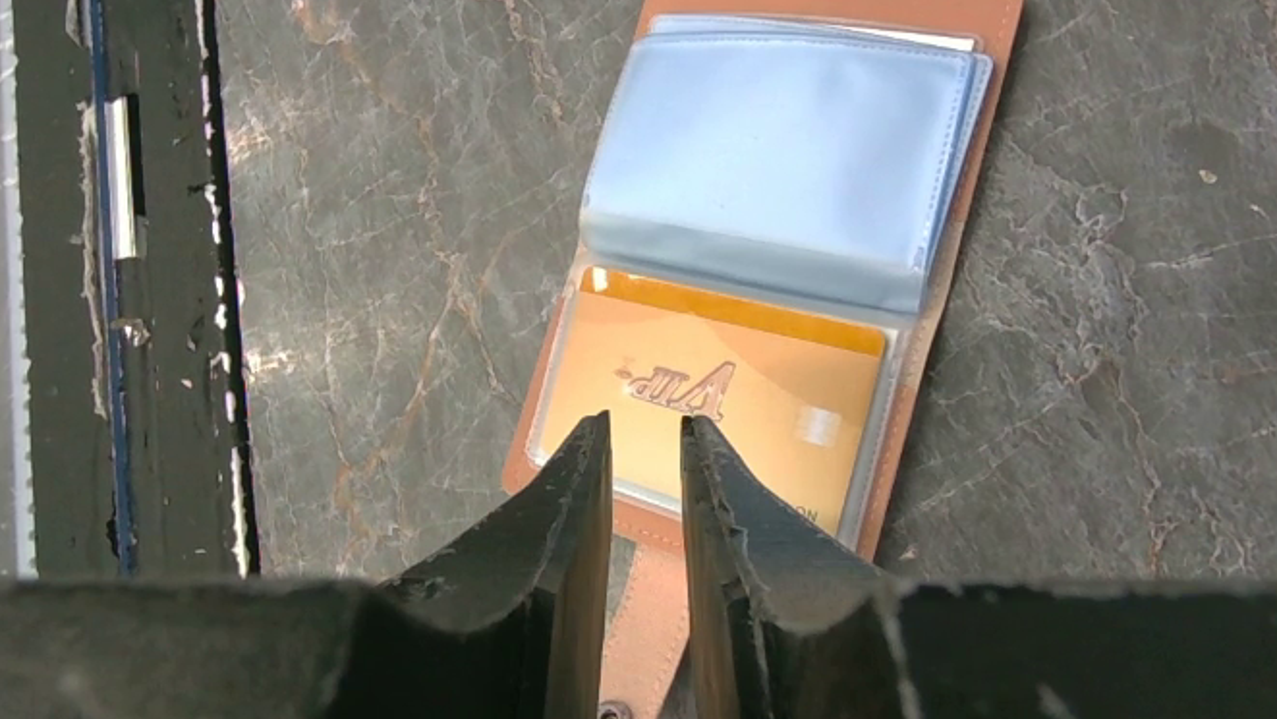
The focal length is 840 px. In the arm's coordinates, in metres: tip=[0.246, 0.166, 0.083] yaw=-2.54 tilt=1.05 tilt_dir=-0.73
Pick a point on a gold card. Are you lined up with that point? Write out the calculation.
Gold card: at (677, 352)
Spot straight below the gripper: (757, 432)
Gap right in the picture ≈ -0.019 m
Gap up in the picture ≈ 0.020 m
Picture right, in the arm's axes = (cos(yaw), sin(yaw)) = (cos(-2.54), sin(-2.54)) = (-0.824, -0.566)
Picture up, in the arm's axes = (-sin(yaw), cos(yaw)) = (0.566, -0.824)
Move = gap right * picture right + gap up * picture up = -0.019 * (-0.824, -0.566) + 0.020 * (0.566, -0.824) = (0.027, -0.006) m
Target = tip + move = (0.246, 0.166) + (0.027, -0.006) = (0.273, 0.160) m
Distance to move = sqrt(0.027^2 + (-0.006)^2) = 0.028 m
Lined up (within 0.02 m)? 0.028 >= 0.02, so no
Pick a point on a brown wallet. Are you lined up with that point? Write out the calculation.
Brown wallet: at (876, 0)
Spot straight below the gripper: (757, 432)
Gap right in the picture ≈ 0.034 m
Gap up in the picture ≈ 0.109 m
Picture right, in the arm's axes = (cos(yaw), sin(yaw)) = (cos(-2.54), sin(-2.54)) = (-0.824, -0.566)
Picture up, in the arm's axes = (-sin(yaw), cos(yaw)) = (0.566, -0.824)
Move = gap right * picture right + gap up * picture up = 0.034 * (-0.824, -0.566) + 0.109 * (0.566, -0.824) = (0.034, -0.109) m
Target = tip + move = (0.246, 0.166) + (0.034, -0.109) = (0.280, 0.057) m
Distance to move = sqrt(0.034^2 + (-0.109)^2) = 0.114 m
Lined up (within 0.02 m)? 0.114 >= 0.02, so no
